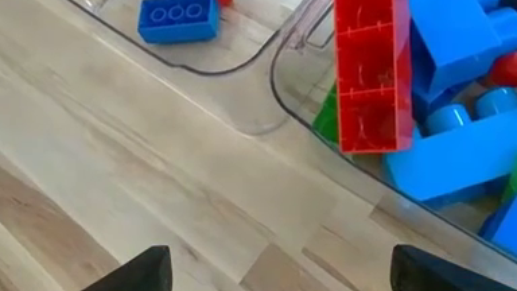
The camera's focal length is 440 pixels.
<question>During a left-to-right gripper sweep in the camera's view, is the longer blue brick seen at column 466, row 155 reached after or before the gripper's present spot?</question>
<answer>After</answer>
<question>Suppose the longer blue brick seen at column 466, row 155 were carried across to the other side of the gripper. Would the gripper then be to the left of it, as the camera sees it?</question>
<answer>No</answer>
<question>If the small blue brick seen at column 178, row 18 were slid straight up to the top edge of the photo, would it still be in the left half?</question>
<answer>Yes</answer>
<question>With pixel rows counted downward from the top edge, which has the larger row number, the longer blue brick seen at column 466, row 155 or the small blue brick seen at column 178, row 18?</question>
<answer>The longer blue brick</answer>
